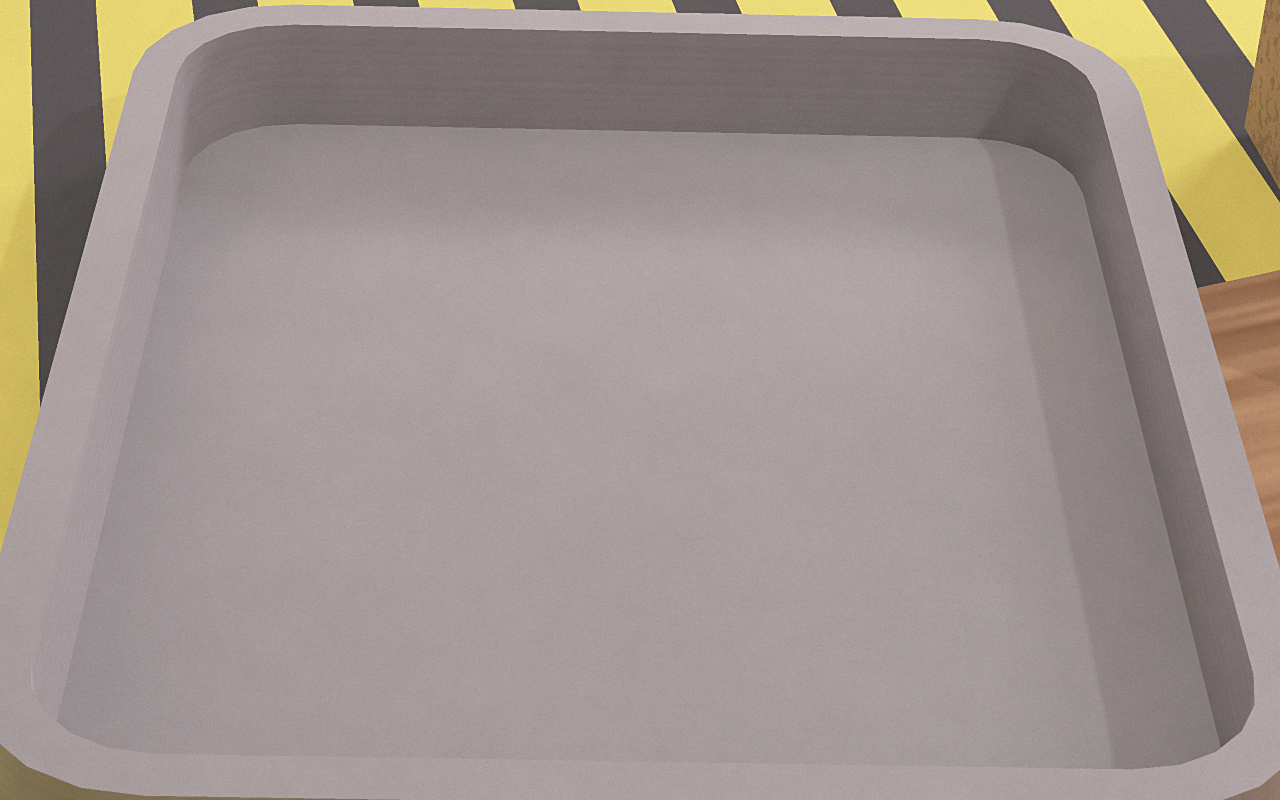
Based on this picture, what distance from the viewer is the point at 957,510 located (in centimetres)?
43.5

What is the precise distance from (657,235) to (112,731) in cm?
14.7

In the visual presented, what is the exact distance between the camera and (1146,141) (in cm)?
48.6

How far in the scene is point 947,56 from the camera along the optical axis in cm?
51.5

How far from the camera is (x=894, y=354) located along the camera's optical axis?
0.468 m

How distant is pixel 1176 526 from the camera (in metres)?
0.426

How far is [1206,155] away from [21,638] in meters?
0.250

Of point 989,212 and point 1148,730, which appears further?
point 989,212

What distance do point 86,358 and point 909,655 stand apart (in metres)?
0.127

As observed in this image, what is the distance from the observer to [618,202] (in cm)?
50.4

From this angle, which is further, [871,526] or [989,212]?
[989,212]

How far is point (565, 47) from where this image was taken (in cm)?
51.4

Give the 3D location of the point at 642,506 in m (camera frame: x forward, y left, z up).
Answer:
(0.434, 0.000, -0.016)

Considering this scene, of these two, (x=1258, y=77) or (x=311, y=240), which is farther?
(x=1258, y=77)

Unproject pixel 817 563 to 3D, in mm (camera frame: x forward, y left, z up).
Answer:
(424, -26, -24)

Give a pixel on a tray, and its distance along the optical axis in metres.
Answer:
(635, 427), 0.450 metres

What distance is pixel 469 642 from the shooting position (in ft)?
1.337

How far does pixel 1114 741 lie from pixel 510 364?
0.396ft
